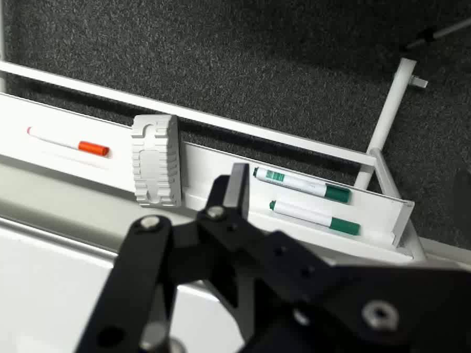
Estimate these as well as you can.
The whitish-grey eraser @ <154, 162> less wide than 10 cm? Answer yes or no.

Yes.

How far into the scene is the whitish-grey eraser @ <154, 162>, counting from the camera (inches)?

19.5 in.

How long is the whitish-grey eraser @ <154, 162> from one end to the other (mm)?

128 mm.

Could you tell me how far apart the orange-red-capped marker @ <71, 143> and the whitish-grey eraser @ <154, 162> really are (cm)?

18.0 cm.

